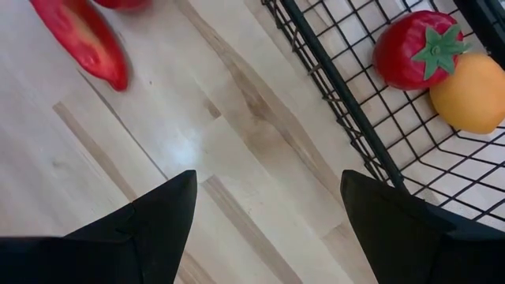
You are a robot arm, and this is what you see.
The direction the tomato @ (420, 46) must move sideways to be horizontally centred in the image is left.
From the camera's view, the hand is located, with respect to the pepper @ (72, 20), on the right.
